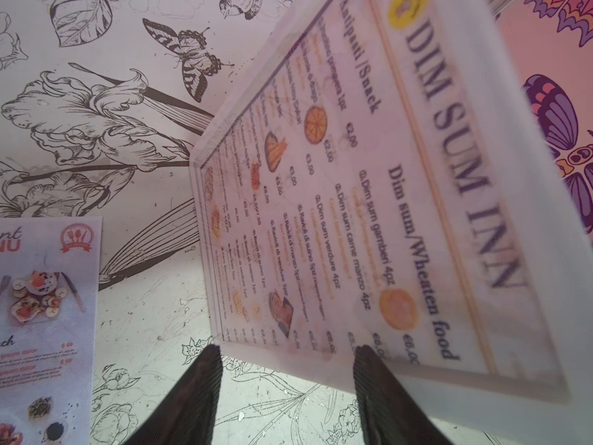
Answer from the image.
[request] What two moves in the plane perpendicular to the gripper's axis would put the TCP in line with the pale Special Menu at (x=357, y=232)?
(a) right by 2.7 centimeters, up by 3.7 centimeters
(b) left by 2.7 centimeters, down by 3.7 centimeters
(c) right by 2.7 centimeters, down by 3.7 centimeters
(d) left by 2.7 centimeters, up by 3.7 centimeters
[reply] a
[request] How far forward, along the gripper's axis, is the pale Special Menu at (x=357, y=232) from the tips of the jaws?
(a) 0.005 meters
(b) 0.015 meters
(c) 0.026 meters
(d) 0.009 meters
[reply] c
